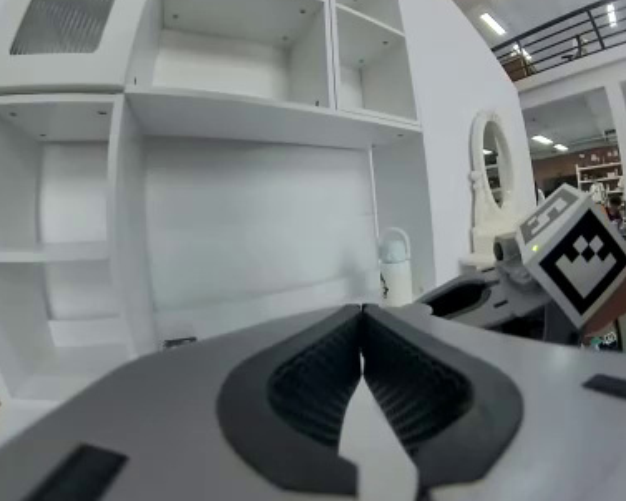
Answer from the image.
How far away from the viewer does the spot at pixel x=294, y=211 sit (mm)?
734 mm.
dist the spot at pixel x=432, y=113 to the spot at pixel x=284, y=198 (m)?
Estimated: 0.849 m.
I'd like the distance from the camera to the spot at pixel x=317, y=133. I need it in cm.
60.8 cm from the camera.
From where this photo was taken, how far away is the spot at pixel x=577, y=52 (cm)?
Depth: 164.2 cm.
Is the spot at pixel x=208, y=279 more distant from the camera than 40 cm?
yes
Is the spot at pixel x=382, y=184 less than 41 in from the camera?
yes
